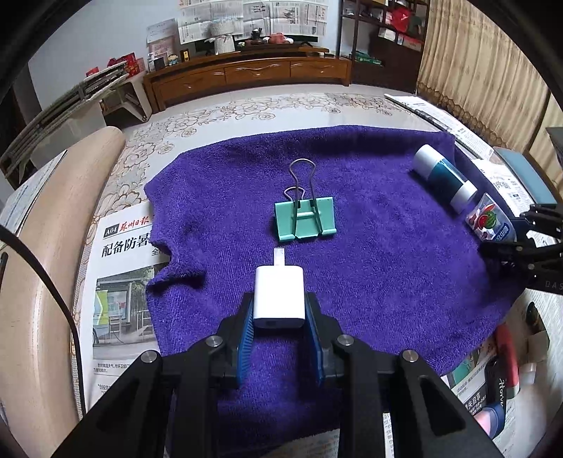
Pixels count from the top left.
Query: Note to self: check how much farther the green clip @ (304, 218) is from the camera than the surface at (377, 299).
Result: 20 millimeters
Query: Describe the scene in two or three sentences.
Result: A purple cloth is spread on a patterned table, with a green binder clip lying on it and a white object held in a black gripper. On the right, another black gripper is near a white and blue cylindrical item, with more small items close by. Newspapers lie around the cloth, and wooden furniture and a beige curtain are in the background.
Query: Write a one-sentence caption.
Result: A black gripper holds a small white object over a purple towel with a green binder clip on it.
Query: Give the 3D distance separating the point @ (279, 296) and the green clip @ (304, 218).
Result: 63 millimeters
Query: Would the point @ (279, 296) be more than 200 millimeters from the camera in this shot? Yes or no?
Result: no
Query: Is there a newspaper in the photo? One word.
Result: Yes
